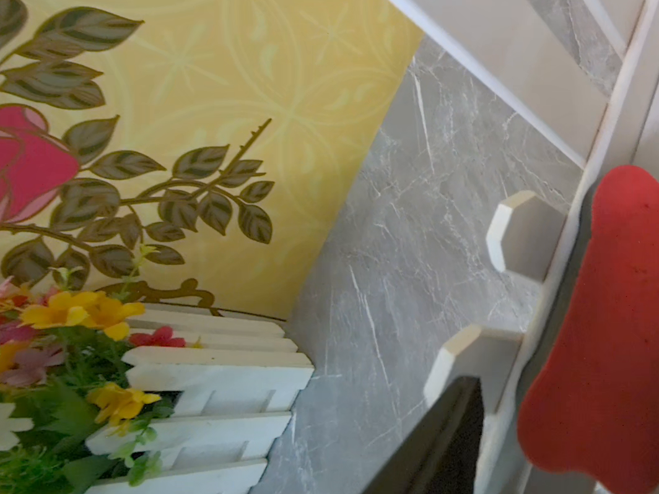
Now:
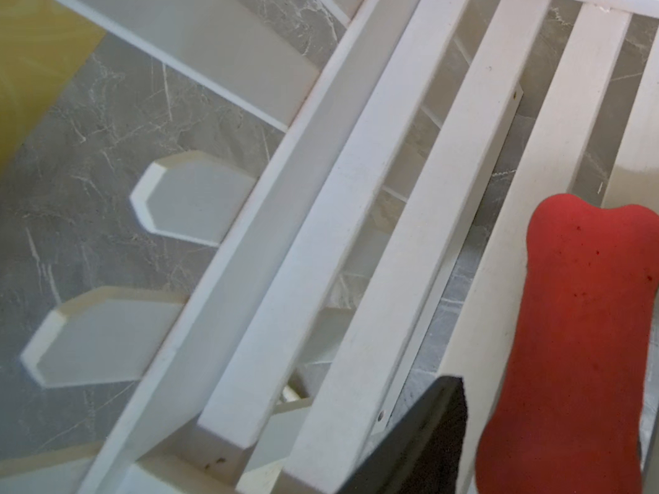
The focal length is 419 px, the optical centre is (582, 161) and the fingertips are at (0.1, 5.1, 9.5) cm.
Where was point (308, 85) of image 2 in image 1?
[600, 114]
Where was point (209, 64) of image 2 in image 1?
[538, 101]
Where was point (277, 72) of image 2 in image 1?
[579, 103]
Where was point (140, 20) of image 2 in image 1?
[501, 65]
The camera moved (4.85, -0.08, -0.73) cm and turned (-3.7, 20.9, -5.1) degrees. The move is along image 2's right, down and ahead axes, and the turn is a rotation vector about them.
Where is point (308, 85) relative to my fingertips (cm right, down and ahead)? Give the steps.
In image 1: (600, 114)
Lens distortion: small
Without the rotation = (600, 114) rotated by (3.7, -20.9, 5.1) degrees = (448, 78)
Disparity in x = 448 - 308 = 140 px
Pixels from centre = 448 - 582 = -134 px
Depth = (focal length * move right - pixels from centre * move ahead) / disparity = (419 * 4.85 - (-134) * (-0.73)) / 140 = (2032.15 - 97.82) / 140 = 1934.33 / 140 = 13.8 cm
Right of the camera = (x - centre x) * depth / focal length = (308 - 582) * 13.8 / 419 = -9.0 cm
Down from the camera = (y - centre y) * depth / focal length = (85 - 161) * 13.8 / 419 = -2.5 cm
From the fingertips = (right, down, depth) - fingertips = (-9.0, -2.5, 13.8) - (0.1, 5.1, 9.5) = (-9.1, -7.6, 4.3) cm
Between the fingers? no
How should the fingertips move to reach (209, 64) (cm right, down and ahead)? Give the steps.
In image 1: (538, 101)
Lens distortion: small
Without the rotation = (538, 101) rotated by (3.7, -20.9, 5.1) degrees = (376, 53)
Disparity in x = 376 - 209 = 167 px
Pixels from centre = 376 - 582 = -206 px
Depth = (focal length * move right - pixels from centre * move ahead) / disparity = (419 * 4.85 - (-206) * (-0.73)) / 167 = (2032.15 - 150.38) / 167 = 1881.77 / 167 = 11.3 cm
Right of the camera = (x - centre x) * depth / focal length = (209 - 582) * 11.3 / 419 = -10.1 cm
Down from the camera = (y - centre y) * depth / focal length = (64 - 161) * 11.3 / 419 = -2.6 cm
From the fingertips = (right, down, depth) - fingertips = (-10.1, -2.6, 11.3) - (0.1, 5.1, 9.5) = (-10.2, -7.7, 1.8) cm
Between the fingers? no
